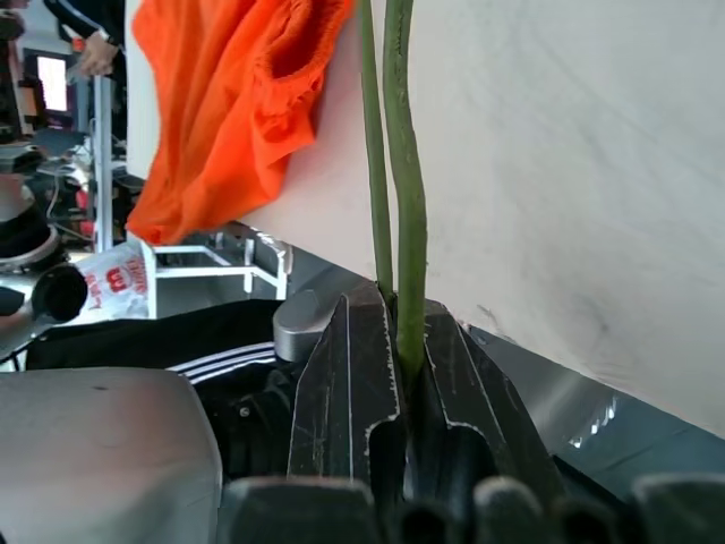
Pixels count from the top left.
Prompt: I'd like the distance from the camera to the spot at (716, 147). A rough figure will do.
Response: 9 centimetres

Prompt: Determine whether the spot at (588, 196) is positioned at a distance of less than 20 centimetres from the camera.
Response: Yes

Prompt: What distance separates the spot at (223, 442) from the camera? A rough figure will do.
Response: 26 centimetres

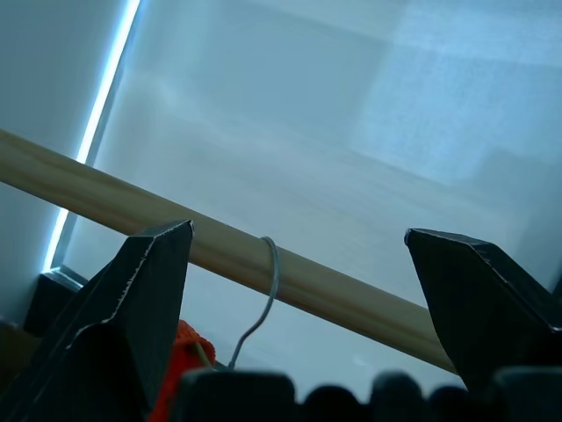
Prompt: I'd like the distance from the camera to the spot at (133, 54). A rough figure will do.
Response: 82 centimetres

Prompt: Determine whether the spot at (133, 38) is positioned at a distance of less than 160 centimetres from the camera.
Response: Yes

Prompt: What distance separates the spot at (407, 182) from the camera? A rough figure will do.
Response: 67 centimetres

